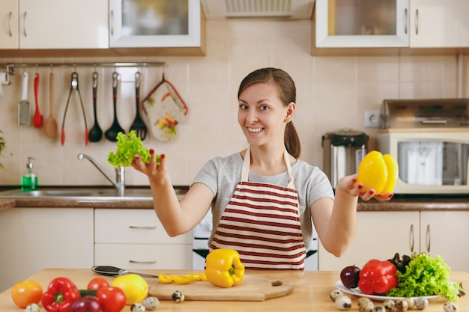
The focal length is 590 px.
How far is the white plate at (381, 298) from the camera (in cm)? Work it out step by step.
Edge pixels: (335, 283), (435, 298)
Actual size across the line of sight ≈ 22.3 cm
Apparent size = √((435 - 335)² + (298 - 283)²) = 101 px
Depth = focal length × actual size / apparent size = 590 × 22.3 / 101 = 130.3 cm
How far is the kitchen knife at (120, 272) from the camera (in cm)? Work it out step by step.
Edge pixels: (94, 272), (156, 275)
Actual size across the line of sight ≈ 16.1 cm
Apparent size = √((156 - 94)² + (275 - 272)²) = 62 px
Depth = focal length × actual size / apparent size = 590 × 16.1 / 62 = 153.2 cm
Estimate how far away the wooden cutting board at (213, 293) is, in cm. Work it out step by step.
Edge pixels: (149, 287), (293, 287)
Actual size across the line of sight ≈ 32.6 cm
Apparent size = 293 - 149 = 144 px
Depth = focal length × actual size / apparent size = 590 × 32.6 / 144 = 133.6 cm
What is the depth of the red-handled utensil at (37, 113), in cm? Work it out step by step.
Edge pixels: (38, 73), (38, 128)
Actual size across the line of sight ≈ 31.5 cm
Apparent size = 128 - 73 = 55 px
Depth = focal length × actual size / apparent size = 590 × 31.5 / 55 = 337.9 cm
